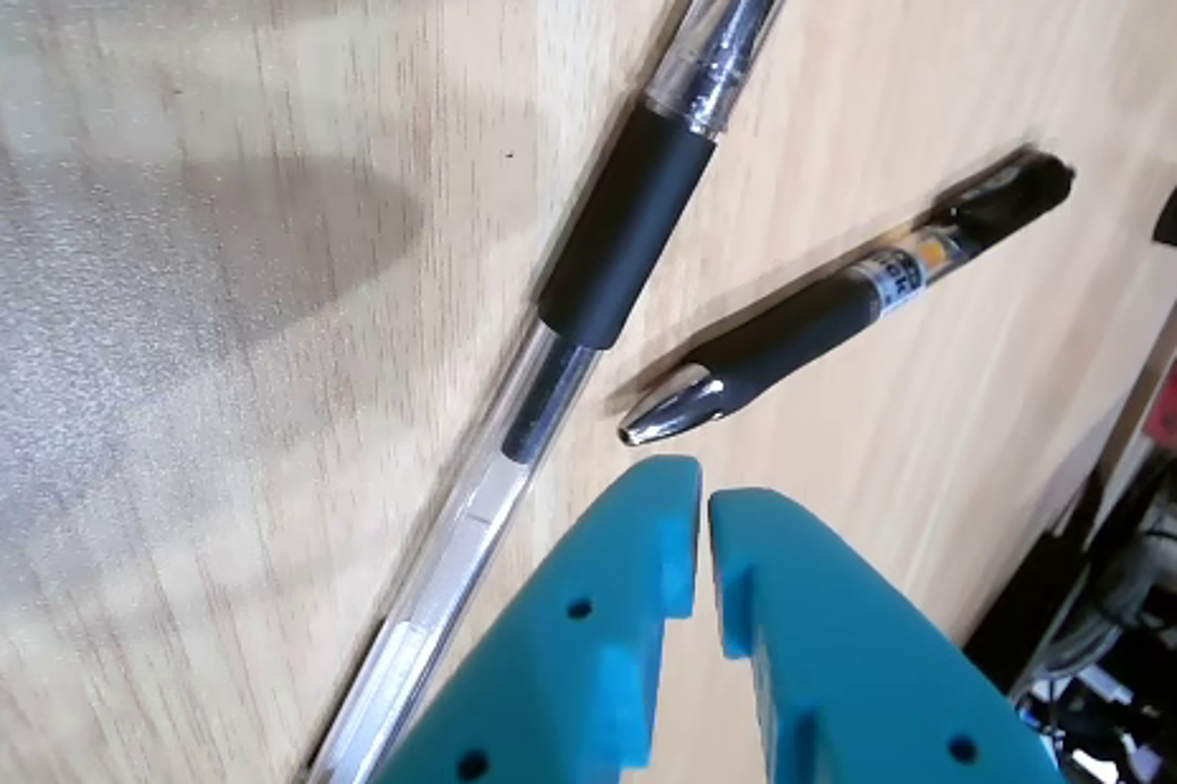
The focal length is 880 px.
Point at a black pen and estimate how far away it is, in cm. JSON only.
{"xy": [734, 369], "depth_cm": 17.4}
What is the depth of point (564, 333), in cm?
13.8
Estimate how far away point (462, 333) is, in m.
0.13
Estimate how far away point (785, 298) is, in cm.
19.7
